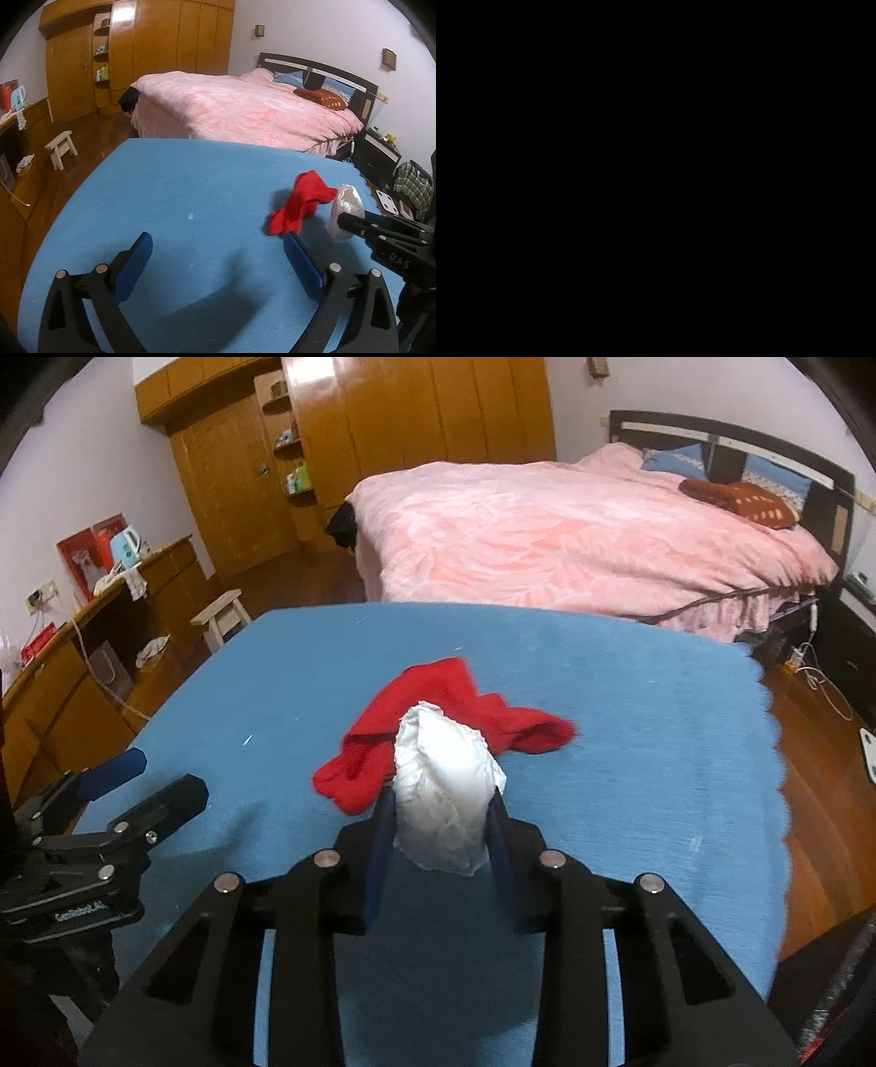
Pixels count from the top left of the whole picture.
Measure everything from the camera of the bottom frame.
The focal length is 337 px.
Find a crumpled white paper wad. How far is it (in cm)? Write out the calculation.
Location: (447, 790)
Endpoints: (392, 781), (492, 796)
Span in pixels = √((492 - 392)² + (796 - 781)²) = 101 px
True span ≈ 3.4 cm
Depth = focal length · true span / span in pixels = 337 · 3.4 / 101 = 11.3 cm
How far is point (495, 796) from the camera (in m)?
0.11
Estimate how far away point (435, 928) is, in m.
0.13
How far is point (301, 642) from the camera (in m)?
0.33
